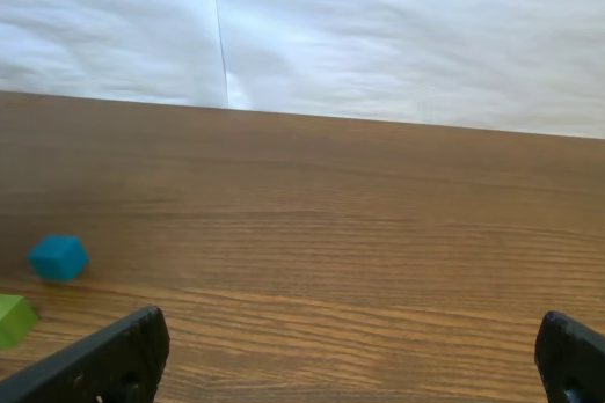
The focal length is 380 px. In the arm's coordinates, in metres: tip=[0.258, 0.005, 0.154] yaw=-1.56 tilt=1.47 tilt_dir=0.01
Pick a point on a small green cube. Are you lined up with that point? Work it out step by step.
Small green cube: at (7, 313)
Where the gripper would land, going straight down: below the picture
Offset right in the picture ≈ -0.232 m
Offset up in the picture ≈ 0.106 m
Picture right, in the arm's axes = (cos(yaw), sin(yaw)) = (cos(-1.56), sin(-1.56)) = (0.011, -1.000)
Picture up, in the arm's axes = (-sin(yaw), cos(yaw)) = (1.000, 0.011)
Move = offset right × picture right + offset up × picture up = -0.232 × (0.011, -1.000) + 0.106 × (1.000, 0.011) = (0.103, 0.233) m
Goal = tip + move = (0.258, 0.005) + (0.103, 0.233) = (0.361, 0.238) m
Length of the move = √(0.103² + 0.233²) = 0.255 m
Lined up (within 0.02 m)? 0.255 ≥ 0.02, so no
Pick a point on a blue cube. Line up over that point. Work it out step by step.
Blue cube: at (58, 258)
Where the gripper would land, going straight down: below the picture
Offset right in the picture ≈ -0.232 m
Offset up in the picture ≈ 0.162 m
Picture right, in the arm's axes = (cos(yaw), sin(yaw)) = (cos(-1.56), sin(-1.56)) = (0.011, -1.000)
Picture up, in the arm's axes = (-sin(yaw), cos(yaw)) = (1.000, 0.011)
Move = offset right × picture right + offset up × picture up = -0.232 × (0.011, -1.000) + 0.162 × (1.000, 0.011) = (0.159, 0.234) m
Goal = tip + move = (0.258, 0.005) + (0.159, 0.234) = (0.417, 0.239) m
Length of the move = √(0.159² + 0.234²) = 0.283 m
Lined up to begin with (within 0.02 m)? 0.283 ≥ 0.02, so no
